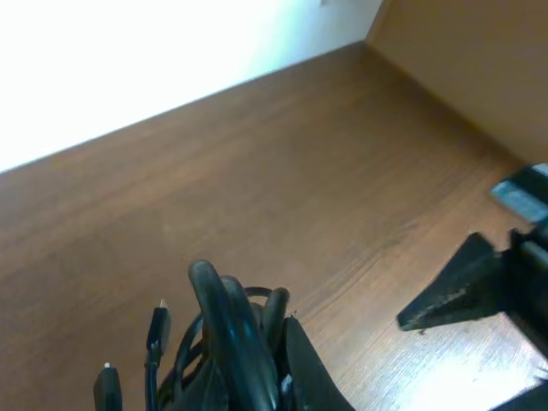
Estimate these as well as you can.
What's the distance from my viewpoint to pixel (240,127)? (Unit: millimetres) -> 662
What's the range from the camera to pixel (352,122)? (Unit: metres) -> 0.747
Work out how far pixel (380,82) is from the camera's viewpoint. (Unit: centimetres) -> 85.8
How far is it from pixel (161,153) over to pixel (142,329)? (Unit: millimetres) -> 276
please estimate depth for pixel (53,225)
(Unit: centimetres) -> 47.6
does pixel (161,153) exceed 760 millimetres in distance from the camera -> no
